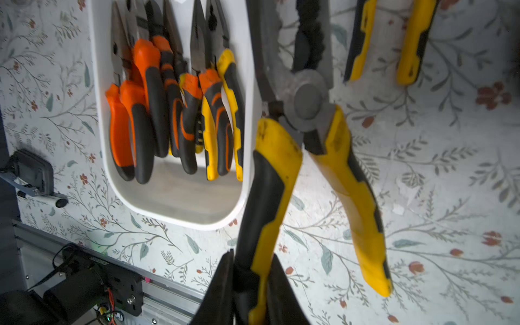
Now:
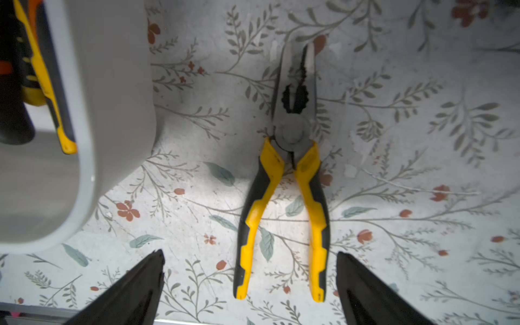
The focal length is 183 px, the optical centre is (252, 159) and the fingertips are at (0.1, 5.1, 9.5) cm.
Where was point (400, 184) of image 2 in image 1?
[448, 225]
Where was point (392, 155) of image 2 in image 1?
[436, 200]
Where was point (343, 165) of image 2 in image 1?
[391, 204]
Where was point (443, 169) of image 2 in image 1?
[491, 217]
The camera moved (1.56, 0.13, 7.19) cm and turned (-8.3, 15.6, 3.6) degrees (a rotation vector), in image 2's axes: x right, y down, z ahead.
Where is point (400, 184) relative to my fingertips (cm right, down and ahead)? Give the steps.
In image 1: (448, 225)
Lens distortion: small
Without the rotation = (448, 225) rotated by (8.3, -15.6, -3.6) degrees = (362, 178)
Disparity in x = 362 - 400 = -38 px
Pixels from centre = 362 - 252 = 110 px
Depth = (focal length · move right - pixels from centre · move ahead) / disparity = (183 · 1.56 - 110 · 7.19) / (-38) = (285.48 - 790.9) / (-38) = -505.42 / (-38) = 13.3 cm
Right of the camera ≈ 10.9 cm
Down from the camera ≈ 1.7 cm
Offset = (right, down, depth) - fingertips = (10.9, 1.7, 13.3) - (0.1, 5.1, 9.5) = (10.8, -3.4, 3.8) cm
Is that point where the fingertips would close? no
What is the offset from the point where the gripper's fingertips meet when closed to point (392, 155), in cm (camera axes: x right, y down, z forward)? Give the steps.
In image 1: (436, 200)
Lens distortion: small
Without the rotation = (436, 200) rotated by (8.3, -15.6, -3.6) degrees = (355, 160)
Disparity in x = 355 - 392 = -37 px
Pixels from centre = 355 - 252 = 103 px
Depth = (focal length · move right - pixels from centre · move ahead) / disparity = (183 · 1.56 - 103 · 7.19) / (-37) = (285.48 - 740.57) / (-37) = -455.09 / (-37) = 12.3 cm
Right of the camera = (x - centre x) · depth / focal length = (392 - 252) · 12.3 / 183 = 9.4 cm
Down from the camera = (y - centre y) · depth / focal length = (155 - 159) · 12.3 / 183 = -0.3 cm
Offset = (right, down, depth) - fingertips = (9.4, -0.3, 12.3) - (0.1, 5.1, 9.5) = (9.3, -5.4, 2.8) cm
Is that point where the fingertips would close? no
